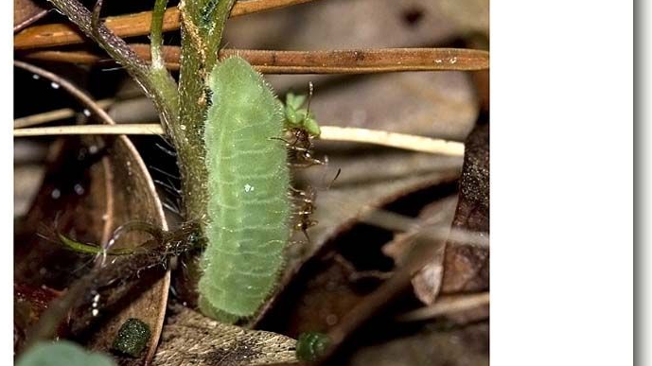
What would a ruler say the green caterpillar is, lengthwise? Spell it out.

fifteen millimetres

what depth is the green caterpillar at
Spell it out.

seventy millimetres

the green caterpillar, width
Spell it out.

five millimetres

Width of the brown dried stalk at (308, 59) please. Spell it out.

one millimetre

